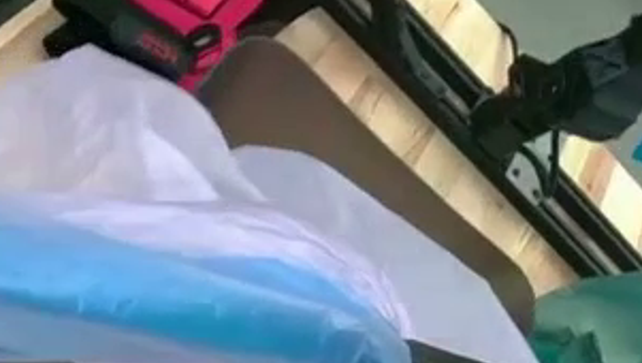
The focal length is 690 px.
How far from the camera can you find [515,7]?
87.11 inches

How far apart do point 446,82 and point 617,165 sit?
27.7cm

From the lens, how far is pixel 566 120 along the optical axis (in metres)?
0.594

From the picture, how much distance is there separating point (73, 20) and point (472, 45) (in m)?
0.438

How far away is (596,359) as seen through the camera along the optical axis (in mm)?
575

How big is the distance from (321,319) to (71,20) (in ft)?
1.449

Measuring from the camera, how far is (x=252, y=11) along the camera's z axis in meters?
0.536

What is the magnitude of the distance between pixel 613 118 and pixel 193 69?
13.72 inches

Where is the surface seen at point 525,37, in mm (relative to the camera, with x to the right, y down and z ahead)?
(635, -442, 2194)

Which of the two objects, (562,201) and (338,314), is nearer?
(338,314)

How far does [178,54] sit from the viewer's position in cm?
49.0

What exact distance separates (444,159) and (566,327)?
19.6cm

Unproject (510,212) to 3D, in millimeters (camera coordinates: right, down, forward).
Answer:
(194, 32, 707)

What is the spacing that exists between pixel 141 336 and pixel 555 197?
684 mm

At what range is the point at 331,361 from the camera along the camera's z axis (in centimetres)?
9.5

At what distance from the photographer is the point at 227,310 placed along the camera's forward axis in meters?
0.103

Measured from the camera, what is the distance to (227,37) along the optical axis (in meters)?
0.524

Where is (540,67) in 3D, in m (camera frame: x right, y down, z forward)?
(0.192, -0.099, 0.617)

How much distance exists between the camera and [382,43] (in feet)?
2.178
